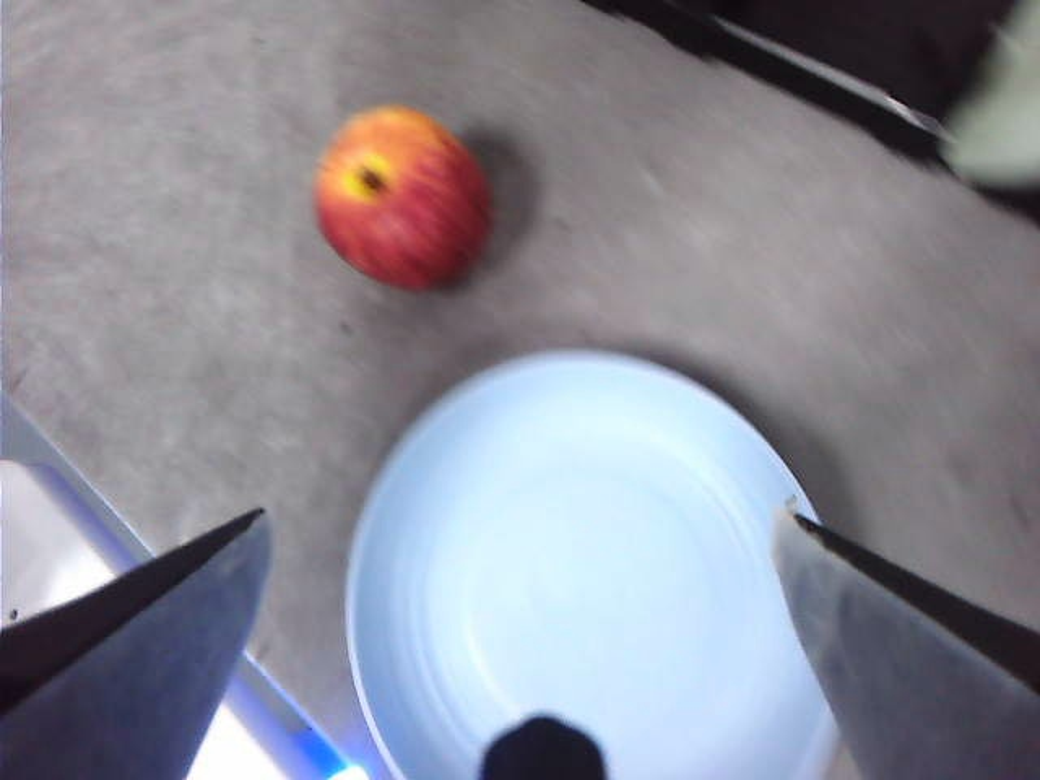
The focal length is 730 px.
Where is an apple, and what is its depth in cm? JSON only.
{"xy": [402, 195], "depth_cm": 29.3}
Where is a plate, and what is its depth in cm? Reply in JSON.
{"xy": [561, 551], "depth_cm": 31.8}
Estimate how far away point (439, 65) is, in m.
0.374
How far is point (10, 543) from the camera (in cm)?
39.4
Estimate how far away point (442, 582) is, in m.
0.330
